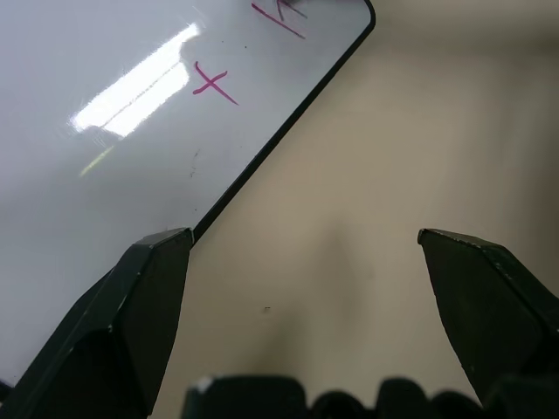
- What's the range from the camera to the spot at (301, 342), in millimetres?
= 140
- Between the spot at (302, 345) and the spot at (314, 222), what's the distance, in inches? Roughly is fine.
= 2
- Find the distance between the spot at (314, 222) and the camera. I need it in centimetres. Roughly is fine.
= 17
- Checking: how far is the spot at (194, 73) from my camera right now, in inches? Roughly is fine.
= 6
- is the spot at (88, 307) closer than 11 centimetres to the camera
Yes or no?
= Yes.
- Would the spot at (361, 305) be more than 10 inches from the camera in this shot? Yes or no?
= No.
